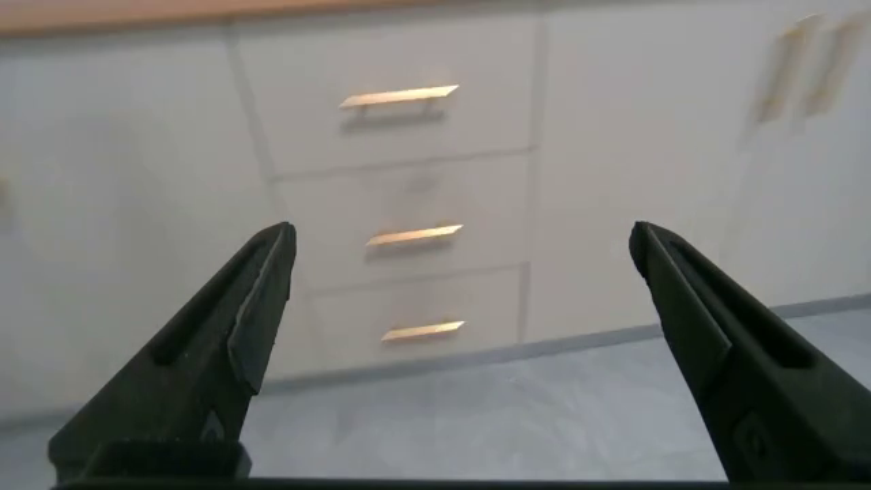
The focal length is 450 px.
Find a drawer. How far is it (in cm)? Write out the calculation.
Pixel: (319, 60)
Endpoints: (255, 98), (532, 75)
Span in the image = sqrt((532 - 255)^2 + (98 - 75)^2) = 278 px
Actual span ≈ 37.6 cm
Distance from the camera = focal length * actual span / span in the image = 450 * 37.6 / 278 = 60.9 cm
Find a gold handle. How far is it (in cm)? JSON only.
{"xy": [437, 93], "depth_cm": 59.8}
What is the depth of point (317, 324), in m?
0.821
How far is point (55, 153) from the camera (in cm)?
59.3
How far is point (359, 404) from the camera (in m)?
0.954
